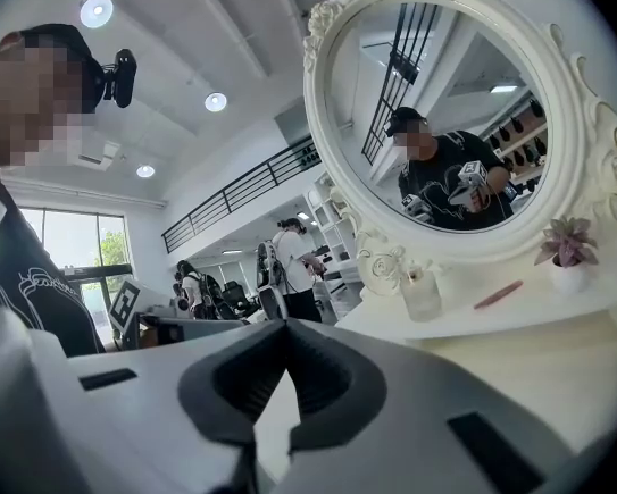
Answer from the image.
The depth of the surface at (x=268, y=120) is 397.3 cm.
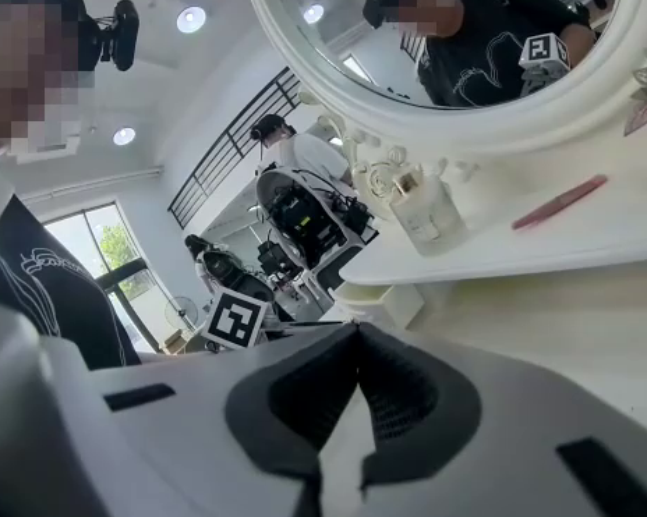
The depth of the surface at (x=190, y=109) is 386.9 cm.
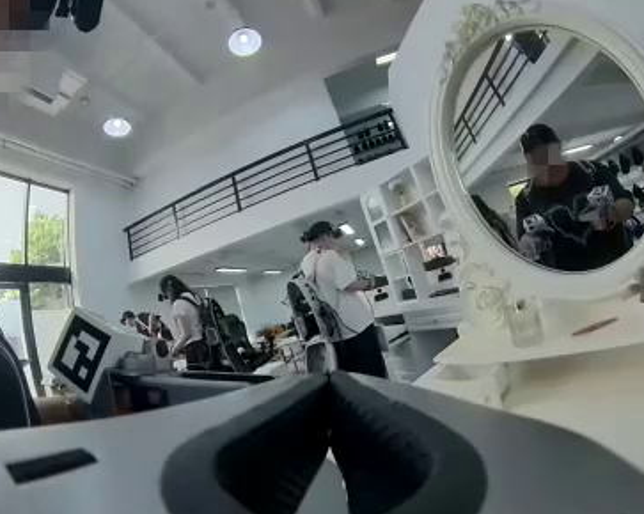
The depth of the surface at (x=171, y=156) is 520.6 cm.
